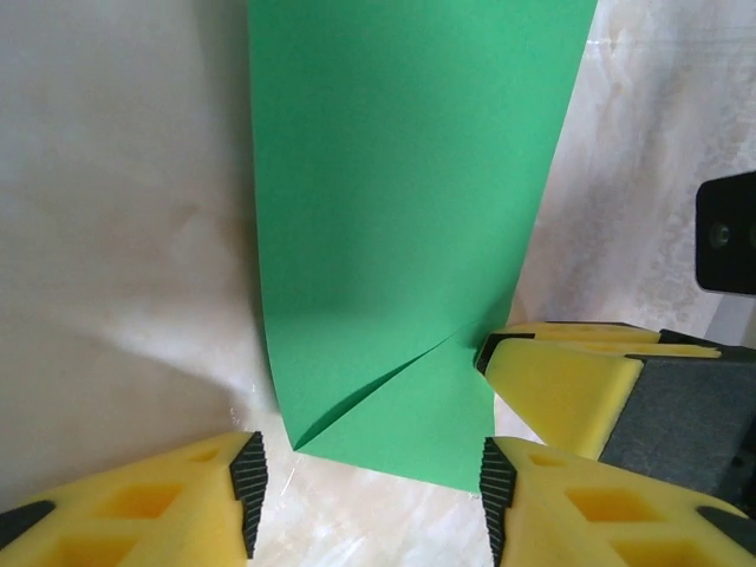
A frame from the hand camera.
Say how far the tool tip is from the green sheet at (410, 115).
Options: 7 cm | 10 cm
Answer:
7 cm
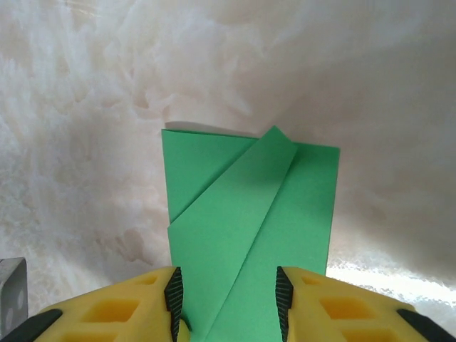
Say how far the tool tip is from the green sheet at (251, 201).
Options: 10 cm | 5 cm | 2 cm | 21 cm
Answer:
5 cm
